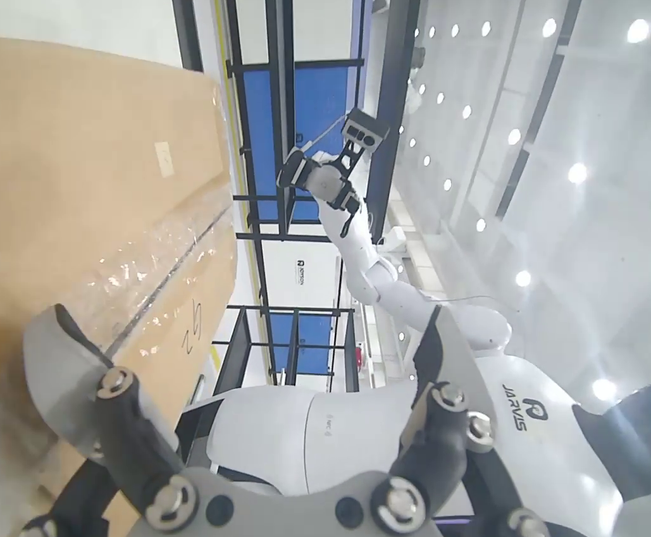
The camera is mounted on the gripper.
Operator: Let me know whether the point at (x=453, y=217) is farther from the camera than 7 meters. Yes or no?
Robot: no
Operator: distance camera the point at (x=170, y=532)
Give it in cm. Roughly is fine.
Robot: About 4 centimeters from the camera.
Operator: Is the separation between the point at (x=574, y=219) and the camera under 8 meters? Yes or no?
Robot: yes
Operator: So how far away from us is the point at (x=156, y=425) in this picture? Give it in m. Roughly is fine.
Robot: Looks like 0.07 meters.
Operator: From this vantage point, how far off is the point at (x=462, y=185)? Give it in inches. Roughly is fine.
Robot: The depth is 201 inches.
